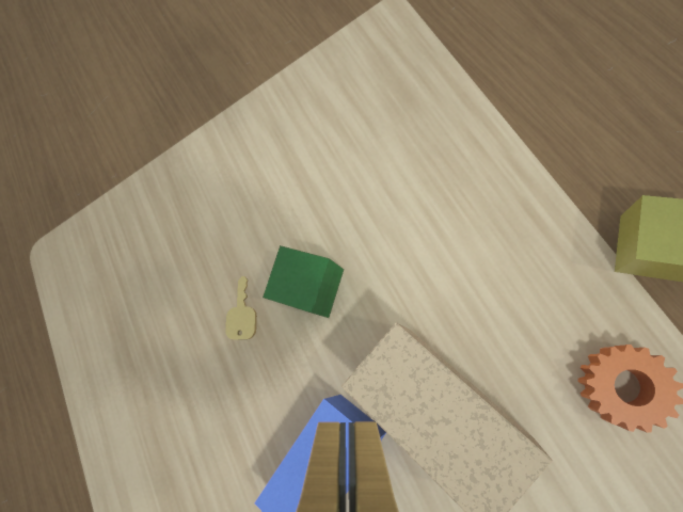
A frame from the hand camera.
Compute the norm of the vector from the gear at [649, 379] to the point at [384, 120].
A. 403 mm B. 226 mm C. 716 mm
B
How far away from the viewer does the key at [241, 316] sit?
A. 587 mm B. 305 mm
B
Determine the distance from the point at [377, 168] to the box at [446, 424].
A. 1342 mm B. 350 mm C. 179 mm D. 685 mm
C
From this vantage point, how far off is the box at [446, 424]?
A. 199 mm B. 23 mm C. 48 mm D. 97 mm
A
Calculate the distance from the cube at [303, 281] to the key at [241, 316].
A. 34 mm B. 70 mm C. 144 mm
B
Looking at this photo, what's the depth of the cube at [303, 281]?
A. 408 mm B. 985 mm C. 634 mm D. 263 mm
D
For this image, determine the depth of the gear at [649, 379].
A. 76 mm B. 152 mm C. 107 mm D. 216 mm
D
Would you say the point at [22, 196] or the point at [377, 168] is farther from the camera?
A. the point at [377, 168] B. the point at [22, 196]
B
